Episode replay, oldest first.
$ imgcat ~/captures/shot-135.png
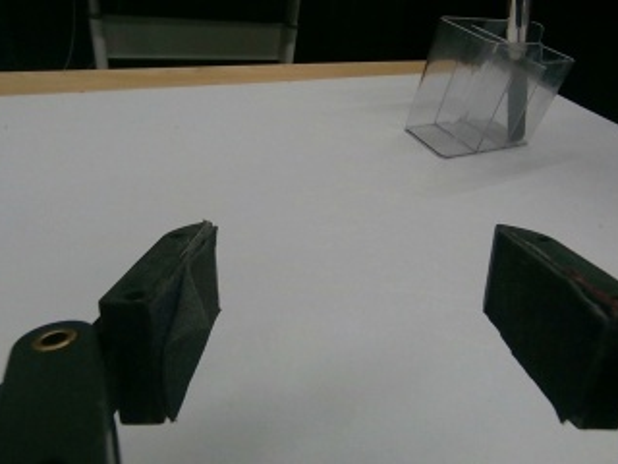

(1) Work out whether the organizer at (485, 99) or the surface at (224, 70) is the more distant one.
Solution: the surface at (224, 70)
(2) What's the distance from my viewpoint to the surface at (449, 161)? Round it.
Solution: around 37 centimeters
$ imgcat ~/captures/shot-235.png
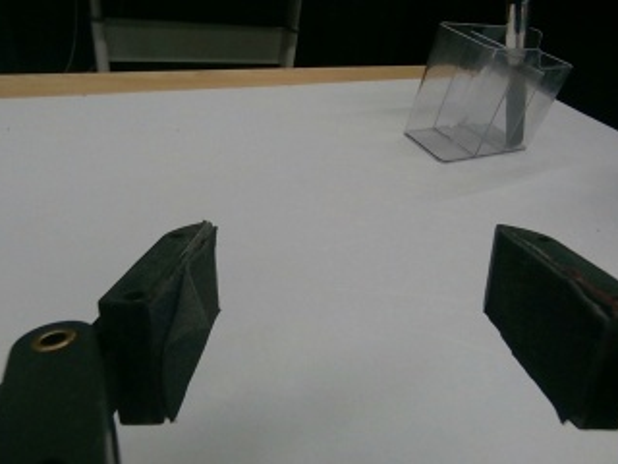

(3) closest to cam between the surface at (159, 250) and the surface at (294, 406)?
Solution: the surface at (159, 250)
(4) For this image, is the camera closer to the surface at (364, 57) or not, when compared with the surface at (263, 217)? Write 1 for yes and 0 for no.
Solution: 0
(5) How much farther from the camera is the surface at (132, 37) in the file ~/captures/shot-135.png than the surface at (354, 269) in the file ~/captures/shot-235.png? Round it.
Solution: 126 centimeters
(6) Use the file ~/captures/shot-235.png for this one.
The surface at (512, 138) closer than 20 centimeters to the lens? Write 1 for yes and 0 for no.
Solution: 0
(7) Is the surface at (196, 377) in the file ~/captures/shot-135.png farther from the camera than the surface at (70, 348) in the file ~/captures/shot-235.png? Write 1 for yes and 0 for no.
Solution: 1
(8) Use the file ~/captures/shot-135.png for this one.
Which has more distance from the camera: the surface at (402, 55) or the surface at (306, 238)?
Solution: the surface at (402, 55)
